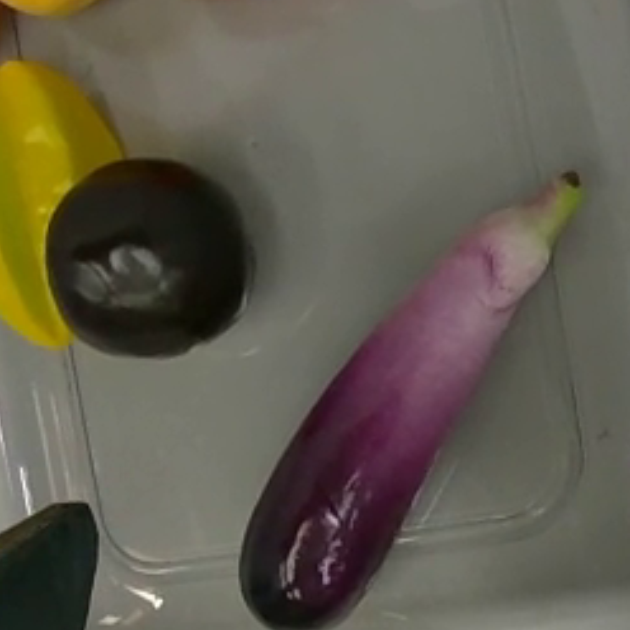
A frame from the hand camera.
If you numbered the purple eggplant and the dark purple fruit at <146, 234> from left to right, which would get number 1: the purple eggplant or the dark purple fruit at <146, 234>? the dark purple fruit
Which direction, left or right, is a sideways-moving arm going if it passes over the purple eggplant before the dark purple fruit at <146, 234>? left
Suppose two grippers wait at opposite side edges of the image. Which one, left or right, has the longer reach to the starfruit? right
Turn the image upside down: which of the starfruit or the dark purple fruit at <146, 234> would now appear higher? the dark purple fruit
After turning this image 90 degrees to the left, is the starfruit in the bottom or top half? bottom
